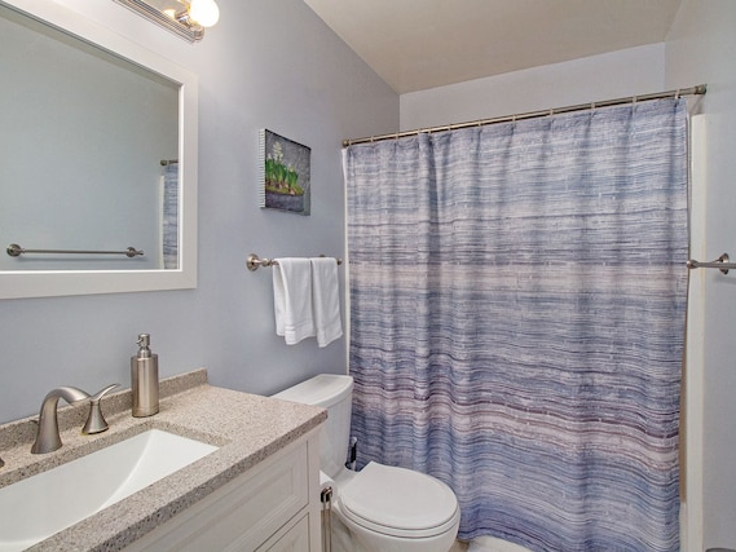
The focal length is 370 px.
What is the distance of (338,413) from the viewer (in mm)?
1510

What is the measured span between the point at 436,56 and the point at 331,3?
2.36 feet

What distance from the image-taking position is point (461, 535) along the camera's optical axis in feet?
5.67

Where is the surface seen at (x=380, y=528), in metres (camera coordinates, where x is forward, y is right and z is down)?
(1.26, 0.05, 0.86)

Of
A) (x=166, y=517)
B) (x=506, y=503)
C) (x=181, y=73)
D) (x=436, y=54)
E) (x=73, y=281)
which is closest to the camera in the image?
(x=166, y=517)

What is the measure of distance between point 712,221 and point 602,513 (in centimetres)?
124

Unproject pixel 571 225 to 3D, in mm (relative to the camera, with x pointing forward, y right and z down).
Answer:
(1541, 863, -214)

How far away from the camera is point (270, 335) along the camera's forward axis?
4.97 feet

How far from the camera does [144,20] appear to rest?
3.53 ft

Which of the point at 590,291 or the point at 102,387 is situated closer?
the point at 102,387

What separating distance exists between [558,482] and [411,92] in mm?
2518

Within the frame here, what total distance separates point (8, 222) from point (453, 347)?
1577 mm

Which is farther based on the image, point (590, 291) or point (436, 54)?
point (436, 54)

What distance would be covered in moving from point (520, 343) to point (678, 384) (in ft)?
1.88

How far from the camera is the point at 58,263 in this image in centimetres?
90

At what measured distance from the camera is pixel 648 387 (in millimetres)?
1416

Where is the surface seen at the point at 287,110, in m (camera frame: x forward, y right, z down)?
(1.61, -0.35, -0.72)

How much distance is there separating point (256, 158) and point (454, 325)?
1.13m

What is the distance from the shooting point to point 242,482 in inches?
29.9

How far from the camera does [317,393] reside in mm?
1498

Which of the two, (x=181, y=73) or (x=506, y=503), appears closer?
(x=181, y=73)

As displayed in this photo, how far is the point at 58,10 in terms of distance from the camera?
2.92ft

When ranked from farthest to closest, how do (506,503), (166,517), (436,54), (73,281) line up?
(436,54)
(506,503)
(73,281)
(166,517)
